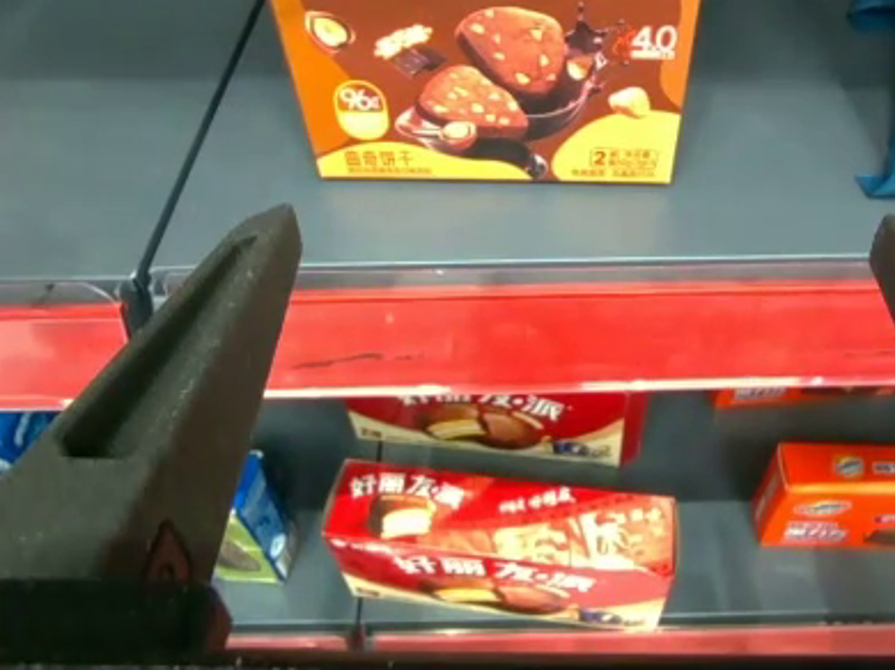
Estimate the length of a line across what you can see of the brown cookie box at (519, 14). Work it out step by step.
Actual size ≈ 13.2 cm
Edge pixels: (274, 14), (696, 14)
Size in the image = 696 - 274 = 422 px
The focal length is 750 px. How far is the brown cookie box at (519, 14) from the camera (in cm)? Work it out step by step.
Distance from the camera = focal length * actual size / size in the image = 750 * 13.2 / 422 = 23.5 cm
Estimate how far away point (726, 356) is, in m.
0.27
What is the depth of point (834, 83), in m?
0.33
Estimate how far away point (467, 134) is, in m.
0.27
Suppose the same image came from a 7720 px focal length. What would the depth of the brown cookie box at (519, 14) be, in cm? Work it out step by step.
Distance from the camera = focal length * actual size / size in the image = 7720 * 13.2 / 422 = 241.5 cm
